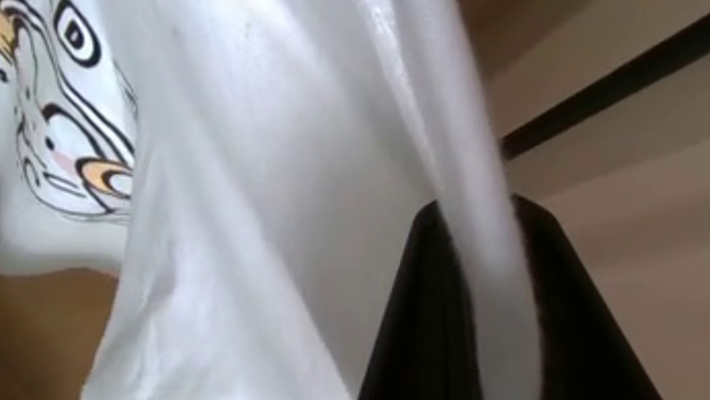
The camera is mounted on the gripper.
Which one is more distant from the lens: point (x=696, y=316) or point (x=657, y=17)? Point (x=696, y=316)
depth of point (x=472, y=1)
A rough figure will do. Around 101 cm
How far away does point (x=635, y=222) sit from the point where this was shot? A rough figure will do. Around 111 cm
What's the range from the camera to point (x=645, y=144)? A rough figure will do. Around 96 cm
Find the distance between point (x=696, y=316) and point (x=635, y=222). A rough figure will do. Around 25 cm
